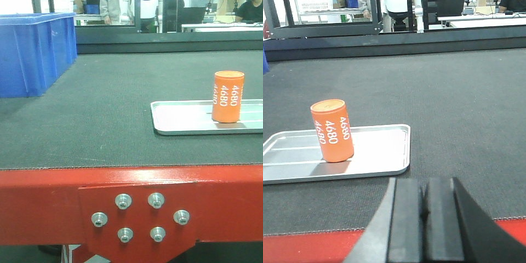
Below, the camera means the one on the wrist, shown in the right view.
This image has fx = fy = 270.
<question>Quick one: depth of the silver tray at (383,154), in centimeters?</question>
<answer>Somewhere near 41.0 centimeters.</answer>
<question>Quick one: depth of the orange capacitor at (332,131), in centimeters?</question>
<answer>Somewhere near 37.6 centimeters.</answer>
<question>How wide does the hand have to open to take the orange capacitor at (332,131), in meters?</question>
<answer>Maybe 0.044 meters.</answer>
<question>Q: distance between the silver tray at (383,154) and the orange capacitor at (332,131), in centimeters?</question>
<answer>roughly 8.2 centimeters</answer>
